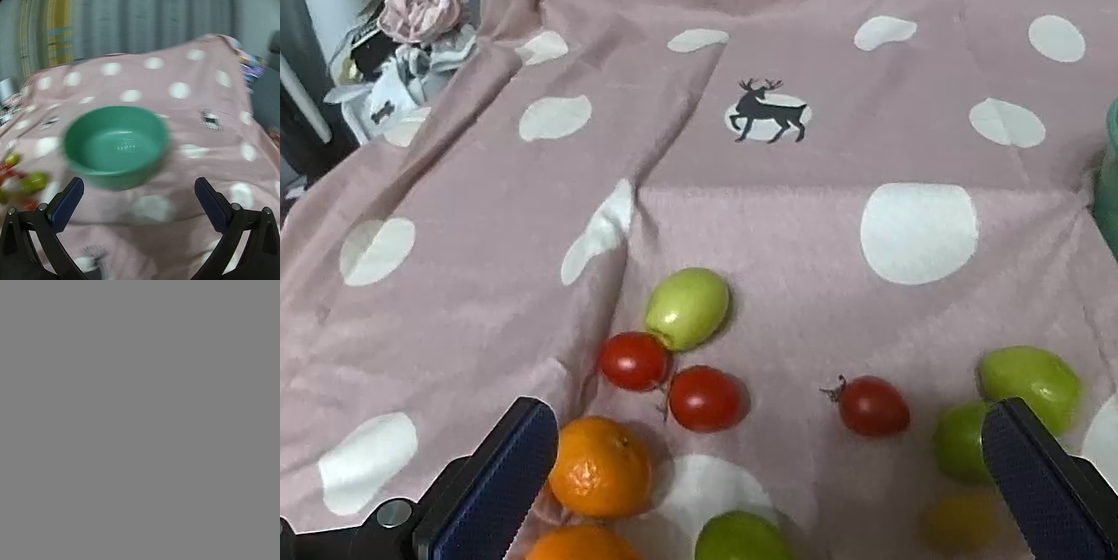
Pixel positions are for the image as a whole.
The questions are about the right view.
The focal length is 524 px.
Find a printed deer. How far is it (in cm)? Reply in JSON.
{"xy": [767, 112], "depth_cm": 41.4}
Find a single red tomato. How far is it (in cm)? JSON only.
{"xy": [872, 405], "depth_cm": 20.7}
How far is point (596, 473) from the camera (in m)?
0.173
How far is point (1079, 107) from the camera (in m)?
0.414
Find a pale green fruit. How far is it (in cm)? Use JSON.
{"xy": [686, 308], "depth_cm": 24.3}
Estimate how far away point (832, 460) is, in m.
0.211
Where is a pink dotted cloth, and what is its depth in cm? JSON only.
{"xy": [861, 93], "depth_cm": 42.9}
